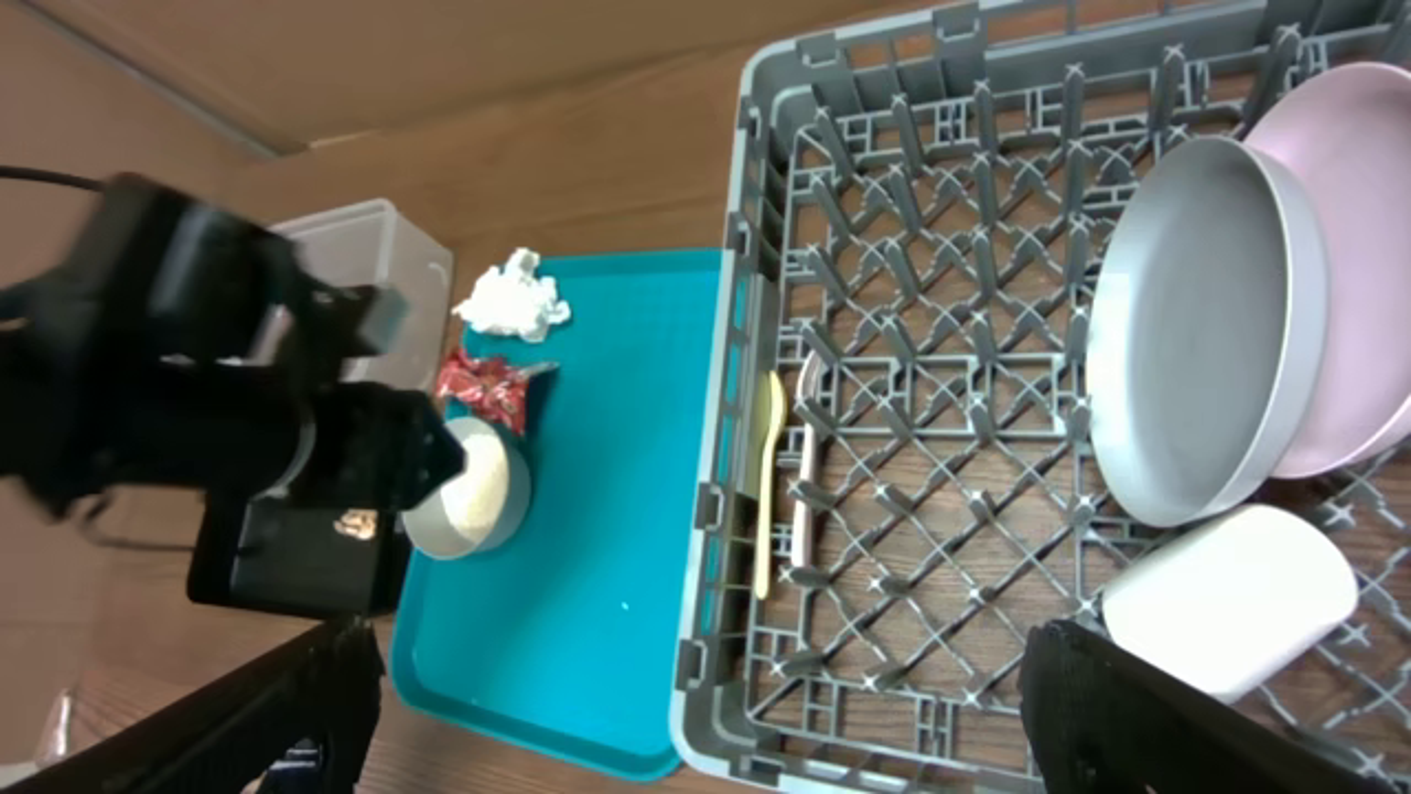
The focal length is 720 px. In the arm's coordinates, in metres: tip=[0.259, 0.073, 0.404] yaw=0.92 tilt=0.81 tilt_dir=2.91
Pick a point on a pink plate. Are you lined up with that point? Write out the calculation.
Pink plate: pixel (1334, 131)
Spot straight below the gripper: (957, 620)
Gap right in the image ≈ 0.196 m
Gap up in the image ≈ 0.217 m
Image right, in the arm's axes = (cos(yaw), sin(yaw)) = (cos(0.92), sin(0.92)) = (0.606, 0.796)
Image up, in the arm's axes = (-sin(yaw), cos(yaw)) = (-0.796, 0.606)
Move = gap right · image right + gap up · image up = 0.196 · (0.606, 0.796) + 0.217 · (-0.796, 0.606) = (-0.054, 0.288) m
New position = tip + move = (0.259, 0.073) + (-0.054, 0.288) = (0.205, 0.361) m
Length of the move = √((-0.054)² + 0.288²) = 0.293 m
Lined up (within 0.02 m)? 0.293 ≥ 0.02, so no
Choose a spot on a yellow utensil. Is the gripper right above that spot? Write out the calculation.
Yellow utensil: pixel (777, 406)
Spot straight below the gripper: (957, 620)
Gap right in the image ≈ -0.105 m
Gap up in the image ≈ 0.143 m
Image right, in the arm's axes = (cos(yaw), sin(yaw)) = (cos(0.92), sin(0.92)) = (0.606, 0.796)
Image up, in the arm's axes = (-sin(yaw), cos(yaw)) = (-0.796, 0.606)
Move = gap right · image right + gap up · image up = -0.105 · (0.606, 0.796) + 0.143 · (-0.796, 0.606) = (-0.177, 0.003) m
New position = tip + move = (0.259, 0.073) + (-0.177, 0.003) = (0.082, 0.076) m
Length of the move = √((-0.177)² + 0.003²) = 0.177 m
Lined up (within 0.02 m)? 0.177 ≥ 0.02, so no
